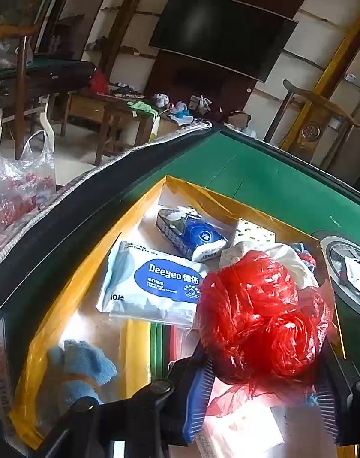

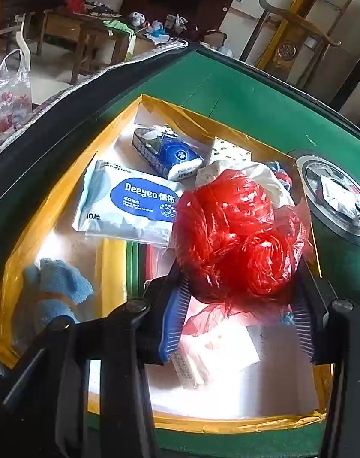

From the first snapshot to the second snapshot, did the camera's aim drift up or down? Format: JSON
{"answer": "down"}
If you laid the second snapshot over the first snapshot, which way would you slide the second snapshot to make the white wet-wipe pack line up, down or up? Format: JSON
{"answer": "down"}
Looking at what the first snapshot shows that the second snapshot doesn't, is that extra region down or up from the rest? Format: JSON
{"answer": "up"}
